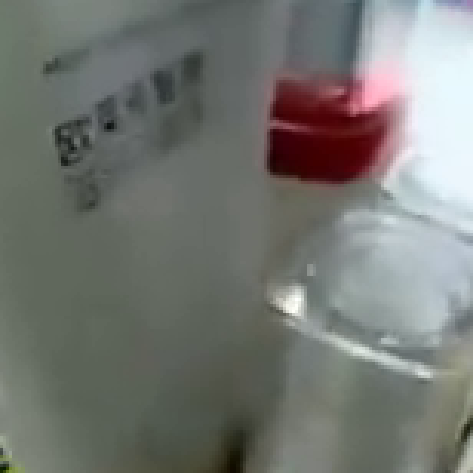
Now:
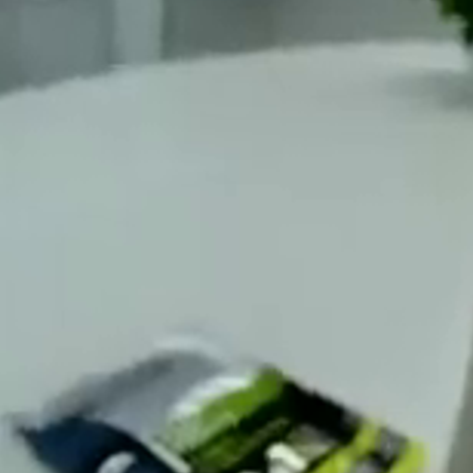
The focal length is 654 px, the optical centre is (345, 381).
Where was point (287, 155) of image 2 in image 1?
hidden
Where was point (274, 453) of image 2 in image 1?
out of view
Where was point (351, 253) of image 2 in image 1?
hidden
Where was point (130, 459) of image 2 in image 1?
out of view
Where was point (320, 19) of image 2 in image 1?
out of view
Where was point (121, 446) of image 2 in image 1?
out of view
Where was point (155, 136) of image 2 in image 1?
out of view
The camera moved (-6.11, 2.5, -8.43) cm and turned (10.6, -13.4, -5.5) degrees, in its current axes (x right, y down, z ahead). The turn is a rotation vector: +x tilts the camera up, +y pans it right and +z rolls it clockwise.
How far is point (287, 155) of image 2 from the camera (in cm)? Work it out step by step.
In image 1: hidden, so can't triangulate
Depth by eye ≈ 60.4 cm
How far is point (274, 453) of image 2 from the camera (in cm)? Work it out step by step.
In image 1: out of view, so can't triangulate
Depth by eye ≈ 27.2 cm
